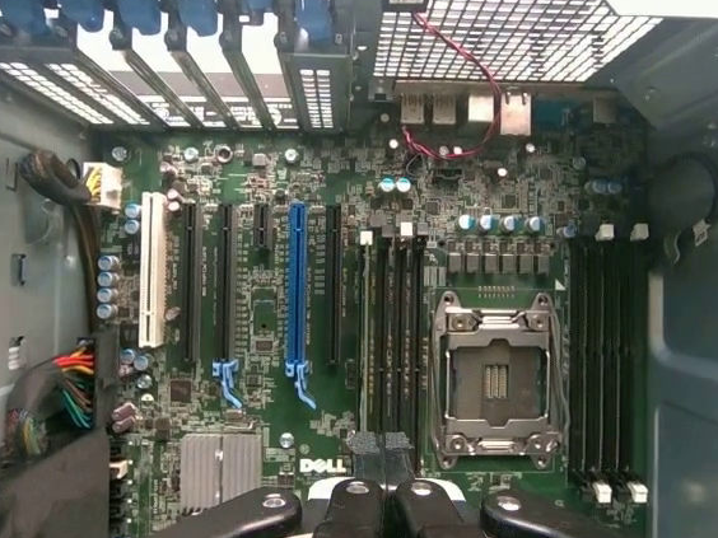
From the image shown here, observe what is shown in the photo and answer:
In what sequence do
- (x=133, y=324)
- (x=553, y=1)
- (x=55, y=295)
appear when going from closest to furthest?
(x=553, y=1) < (x=55, y=295) < (x=133, y=324)

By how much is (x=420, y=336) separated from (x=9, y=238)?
0.695ft

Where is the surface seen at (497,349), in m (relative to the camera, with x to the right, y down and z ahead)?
(0.080, 0.047, 0.292)

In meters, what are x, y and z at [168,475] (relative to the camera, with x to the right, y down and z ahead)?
(-0.110, 0.119, 0.288)

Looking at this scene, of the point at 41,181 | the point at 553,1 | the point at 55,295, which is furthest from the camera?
the point at 55,295

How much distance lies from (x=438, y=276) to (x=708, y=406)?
15.0cm

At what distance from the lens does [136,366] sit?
0.917 ft

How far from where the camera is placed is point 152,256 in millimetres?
275

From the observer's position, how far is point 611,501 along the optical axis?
297 millimetres

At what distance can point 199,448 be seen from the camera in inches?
11.10

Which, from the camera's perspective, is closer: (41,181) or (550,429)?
(41,181)

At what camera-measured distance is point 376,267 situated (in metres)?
0.29

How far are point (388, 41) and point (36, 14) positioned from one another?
13.5cm

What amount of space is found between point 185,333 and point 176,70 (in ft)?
0.47

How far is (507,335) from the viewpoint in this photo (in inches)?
11.32

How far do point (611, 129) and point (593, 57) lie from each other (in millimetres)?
81

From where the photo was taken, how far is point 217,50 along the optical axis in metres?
0.19

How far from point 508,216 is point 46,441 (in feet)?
0.86

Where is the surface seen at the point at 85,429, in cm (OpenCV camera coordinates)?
(-14.3, 8.4, 26.0)

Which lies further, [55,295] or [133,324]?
[133,324]

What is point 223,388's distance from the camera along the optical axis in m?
0.28

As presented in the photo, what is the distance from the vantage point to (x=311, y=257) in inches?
11.53

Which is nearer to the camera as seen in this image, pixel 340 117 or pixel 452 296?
pixel 340 117
